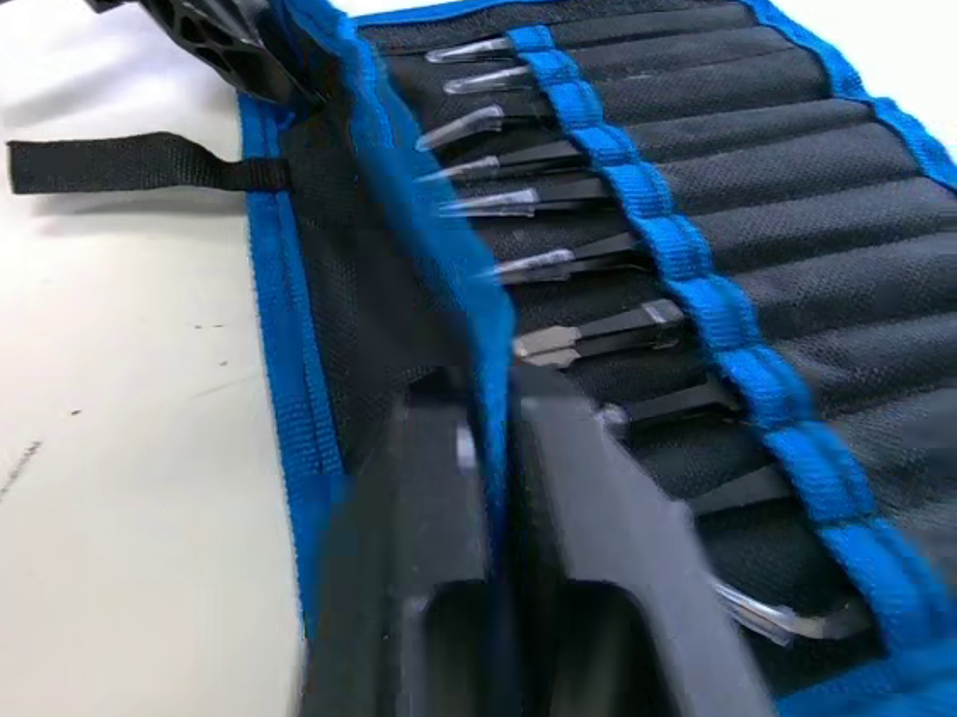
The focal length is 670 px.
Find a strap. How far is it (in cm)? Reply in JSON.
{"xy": [160, 159], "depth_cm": 17.1}
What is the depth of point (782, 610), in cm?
10.6
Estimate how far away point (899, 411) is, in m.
0.122
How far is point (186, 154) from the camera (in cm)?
17.3
